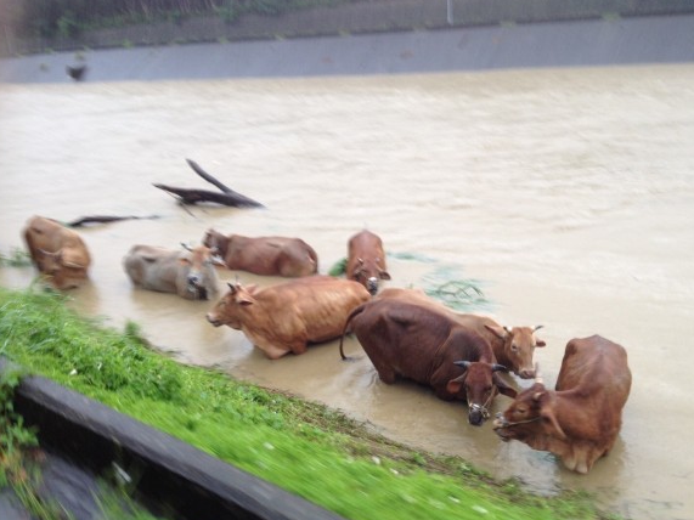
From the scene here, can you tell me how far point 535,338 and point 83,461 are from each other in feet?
12.6

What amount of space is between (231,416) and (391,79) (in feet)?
79.7

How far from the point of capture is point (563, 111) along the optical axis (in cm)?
1988

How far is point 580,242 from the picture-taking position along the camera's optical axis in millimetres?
10213

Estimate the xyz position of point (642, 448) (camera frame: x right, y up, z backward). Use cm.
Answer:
(188, -121, -563)

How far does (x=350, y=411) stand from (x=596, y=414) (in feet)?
5.71

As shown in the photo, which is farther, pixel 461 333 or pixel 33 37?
pixel 33 37

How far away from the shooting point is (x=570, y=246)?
10073 millimetres

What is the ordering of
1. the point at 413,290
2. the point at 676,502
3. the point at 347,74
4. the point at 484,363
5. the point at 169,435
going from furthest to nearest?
the point at 347,74, the point at 413,290, the point at 484,363, the point at 676,502, the point at 169,435

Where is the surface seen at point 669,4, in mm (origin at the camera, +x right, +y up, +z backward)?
(9629, 7648, -26329)

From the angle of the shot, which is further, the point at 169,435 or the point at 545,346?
the point at 545,346

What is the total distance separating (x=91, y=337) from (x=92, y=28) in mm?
38074

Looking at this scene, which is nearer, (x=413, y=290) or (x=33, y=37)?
(x=413, y=290)

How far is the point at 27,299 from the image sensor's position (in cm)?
690

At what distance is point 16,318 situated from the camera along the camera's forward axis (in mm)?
5523

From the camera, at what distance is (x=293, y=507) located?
283 cm

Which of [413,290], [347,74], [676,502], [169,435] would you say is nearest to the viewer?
[169,435]

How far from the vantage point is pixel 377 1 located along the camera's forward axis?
34.8 m

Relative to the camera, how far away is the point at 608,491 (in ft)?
17.0

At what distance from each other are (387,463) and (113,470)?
6.12ft

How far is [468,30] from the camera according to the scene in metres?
29.8

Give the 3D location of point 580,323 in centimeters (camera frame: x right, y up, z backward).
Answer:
(204, -56, -769)

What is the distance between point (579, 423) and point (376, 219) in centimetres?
681
